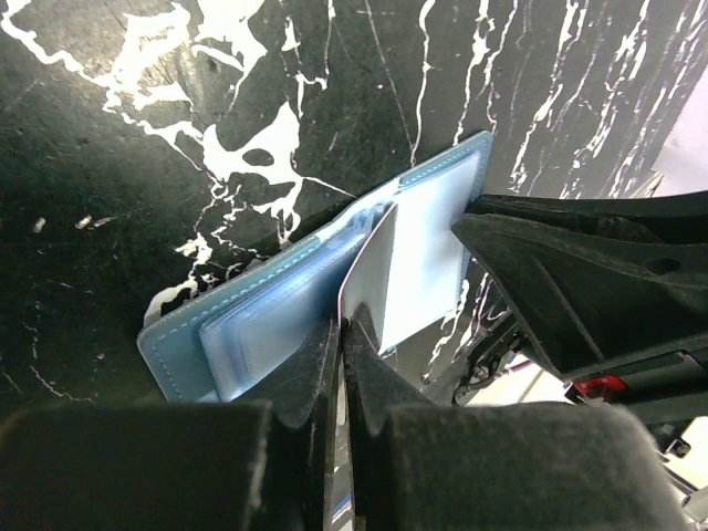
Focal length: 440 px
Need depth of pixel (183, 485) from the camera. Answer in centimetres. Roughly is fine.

Estimated at 3cm.

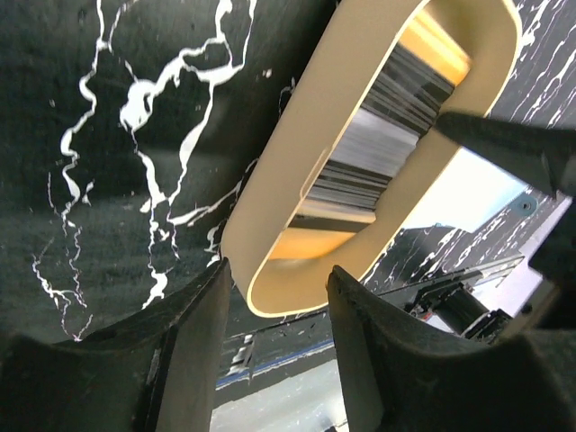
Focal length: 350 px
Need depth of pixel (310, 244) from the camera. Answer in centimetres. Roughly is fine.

Estimated at 23cm.

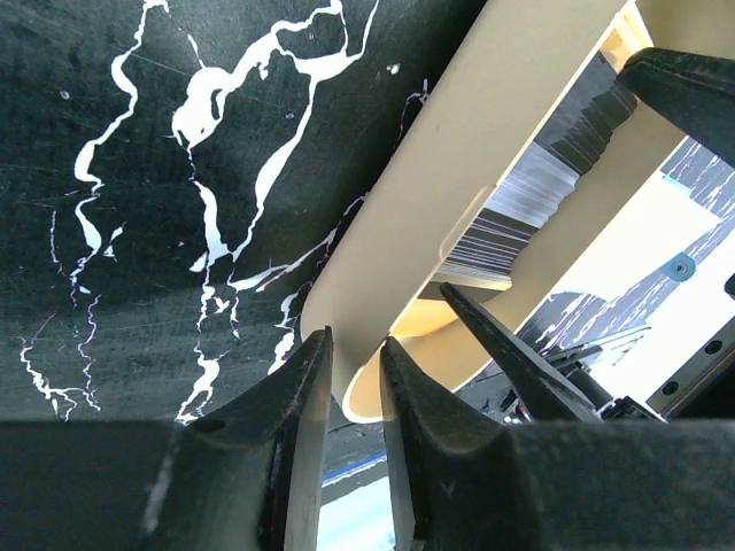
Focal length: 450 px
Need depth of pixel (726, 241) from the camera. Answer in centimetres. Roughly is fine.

Estimated at 64cm.

